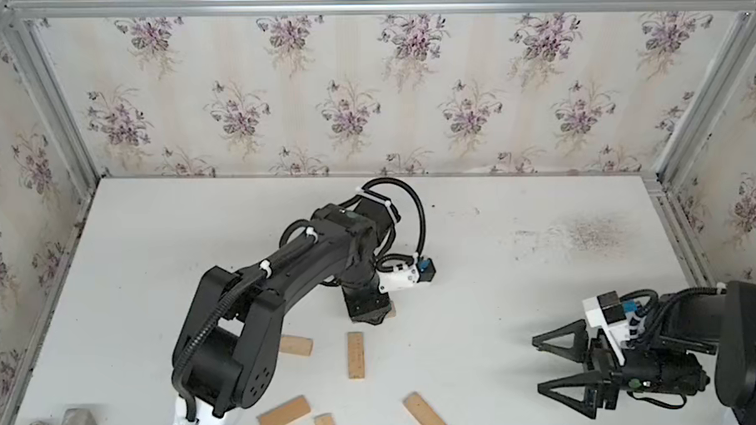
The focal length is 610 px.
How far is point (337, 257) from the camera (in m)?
0.742
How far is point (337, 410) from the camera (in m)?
0.915
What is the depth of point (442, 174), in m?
1.270
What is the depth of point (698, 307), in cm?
72.4
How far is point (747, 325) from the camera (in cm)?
57.0
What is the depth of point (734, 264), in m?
1.076
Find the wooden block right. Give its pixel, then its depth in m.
(424, 412), 0.913 m
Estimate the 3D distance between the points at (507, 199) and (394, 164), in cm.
24.0
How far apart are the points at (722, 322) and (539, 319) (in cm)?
43.1
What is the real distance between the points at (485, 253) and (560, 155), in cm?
29.9
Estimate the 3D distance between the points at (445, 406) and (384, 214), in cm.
30.7
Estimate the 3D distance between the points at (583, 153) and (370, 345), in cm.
61.8
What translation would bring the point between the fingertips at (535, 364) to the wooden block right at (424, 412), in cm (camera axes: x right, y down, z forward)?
-14.8, 8.7, 6.8
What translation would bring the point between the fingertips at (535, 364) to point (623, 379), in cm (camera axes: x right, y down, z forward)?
9.6, 0.7, -6.0
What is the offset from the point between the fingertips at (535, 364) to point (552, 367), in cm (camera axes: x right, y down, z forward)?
6.1, 3.0, 12.2
